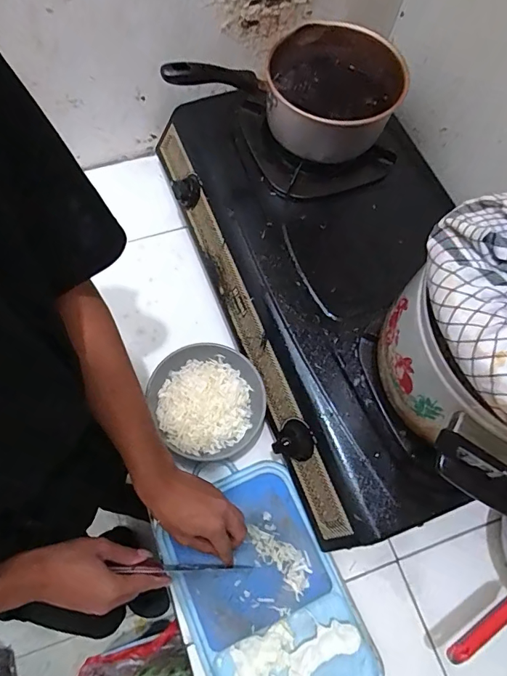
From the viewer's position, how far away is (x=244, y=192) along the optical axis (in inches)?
25.75

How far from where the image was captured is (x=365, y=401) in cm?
55.0

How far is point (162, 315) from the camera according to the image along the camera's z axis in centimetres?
68.9

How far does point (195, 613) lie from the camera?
52.3 centimetres

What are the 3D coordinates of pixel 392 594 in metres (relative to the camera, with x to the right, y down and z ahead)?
(0.181, 0.337, 0.577)

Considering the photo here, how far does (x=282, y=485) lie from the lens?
0.589 m

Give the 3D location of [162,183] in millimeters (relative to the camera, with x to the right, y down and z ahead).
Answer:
(-166, -279, 782)

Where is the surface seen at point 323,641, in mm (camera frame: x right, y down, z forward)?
(84, 370, 526)

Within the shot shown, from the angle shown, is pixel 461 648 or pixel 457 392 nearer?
pixel 457 392

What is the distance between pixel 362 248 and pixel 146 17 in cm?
42.9

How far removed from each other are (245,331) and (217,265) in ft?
0.374

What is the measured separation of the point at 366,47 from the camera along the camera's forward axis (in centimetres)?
63.0

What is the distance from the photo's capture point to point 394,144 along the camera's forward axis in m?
0.693

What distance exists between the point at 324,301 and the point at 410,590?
1.317 ft

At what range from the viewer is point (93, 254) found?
15.18 inches

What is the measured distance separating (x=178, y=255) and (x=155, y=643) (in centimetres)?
80.2

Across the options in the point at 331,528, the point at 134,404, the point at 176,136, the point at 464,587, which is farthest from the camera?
the point at 176,136

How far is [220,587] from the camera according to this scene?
536mm

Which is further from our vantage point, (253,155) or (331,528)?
(253,155)

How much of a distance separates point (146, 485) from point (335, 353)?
0.933 feet

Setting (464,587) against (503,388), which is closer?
(503,388)

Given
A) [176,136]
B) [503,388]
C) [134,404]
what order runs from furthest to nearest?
[176,136], [134,404], [503,388]

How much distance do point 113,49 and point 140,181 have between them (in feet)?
0.687
